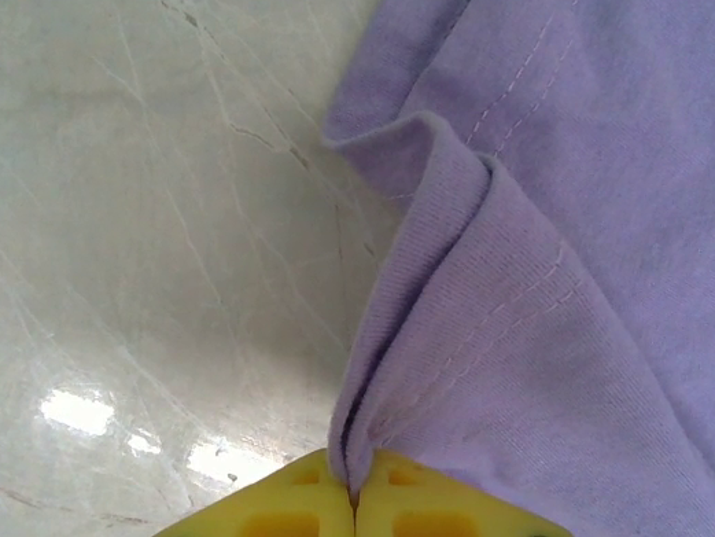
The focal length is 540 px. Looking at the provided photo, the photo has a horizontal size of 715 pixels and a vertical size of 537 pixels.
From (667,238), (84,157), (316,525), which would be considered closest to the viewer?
(316,525)

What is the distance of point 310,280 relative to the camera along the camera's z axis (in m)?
0.113

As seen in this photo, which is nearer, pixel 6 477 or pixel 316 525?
pixel 316 525

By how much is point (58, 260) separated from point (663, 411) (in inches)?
5.45

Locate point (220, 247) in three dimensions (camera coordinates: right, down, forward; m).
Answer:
(-0.028, -0.004, 0.110)

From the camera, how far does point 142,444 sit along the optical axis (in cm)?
11.5

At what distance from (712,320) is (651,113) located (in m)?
0.053

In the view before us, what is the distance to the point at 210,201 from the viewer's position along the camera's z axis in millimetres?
108

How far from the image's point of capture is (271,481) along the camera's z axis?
7.8 centimetres

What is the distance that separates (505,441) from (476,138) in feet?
0.221

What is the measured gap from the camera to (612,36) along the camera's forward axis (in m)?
0.112

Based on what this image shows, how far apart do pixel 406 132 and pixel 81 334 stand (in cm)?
7.7

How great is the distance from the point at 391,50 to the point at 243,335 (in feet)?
0.214

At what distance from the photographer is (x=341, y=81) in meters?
0.107

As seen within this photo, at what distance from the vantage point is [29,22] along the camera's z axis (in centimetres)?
9.7

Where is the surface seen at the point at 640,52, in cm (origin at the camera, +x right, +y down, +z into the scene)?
(5.9, -4.5, 11.4)

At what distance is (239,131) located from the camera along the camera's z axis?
0.106 metres

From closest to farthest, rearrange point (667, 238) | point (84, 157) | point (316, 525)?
point (316, 525), point (84, 157), point (667, 238)

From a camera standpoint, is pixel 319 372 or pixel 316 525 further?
pixel 319 372

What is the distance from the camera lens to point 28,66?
0.098 meters

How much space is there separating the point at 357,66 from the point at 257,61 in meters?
0.019

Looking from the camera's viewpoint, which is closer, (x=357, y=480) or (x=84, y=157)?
(x=357, y=480)

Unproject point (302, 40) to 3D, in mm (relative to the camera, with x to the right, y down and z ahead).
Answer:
(-11, -44, 105)
